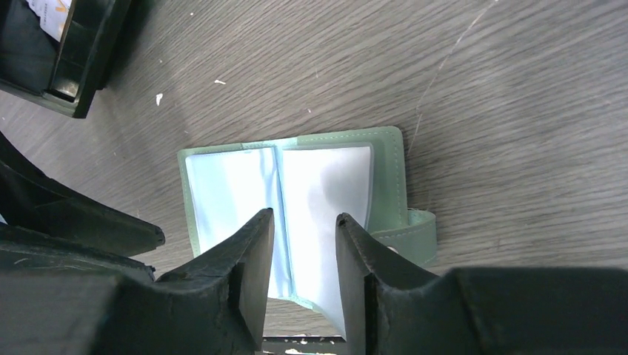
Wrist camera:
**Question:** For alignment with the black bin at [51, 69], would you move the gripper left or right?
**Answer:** left

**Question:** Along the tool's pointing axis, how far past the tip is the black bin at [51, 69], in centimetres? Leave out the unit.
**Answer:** 12.7

